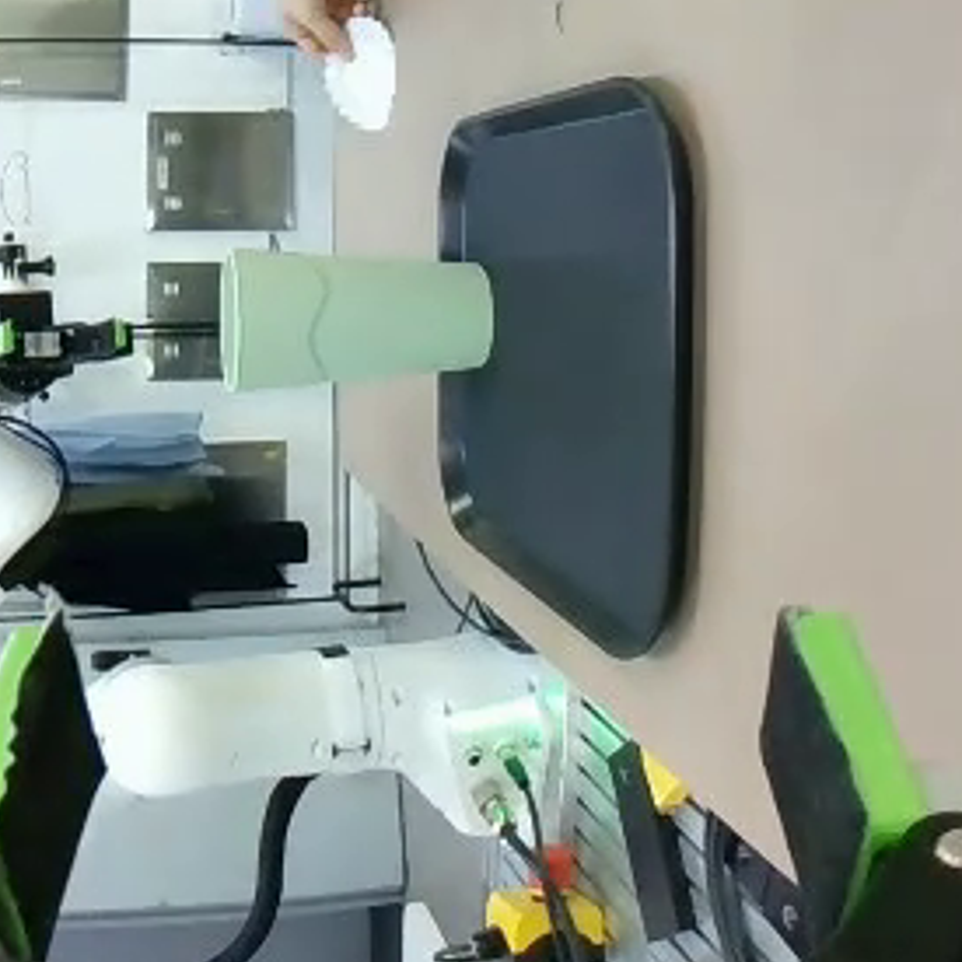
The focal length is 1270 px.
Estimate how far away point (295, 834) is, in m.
4.417
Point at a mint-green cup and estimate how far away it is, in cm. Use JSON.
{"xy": [306, 316], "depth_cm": 72.5}
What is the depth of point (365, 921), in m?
4.703
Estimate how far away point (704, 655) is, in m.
0.514
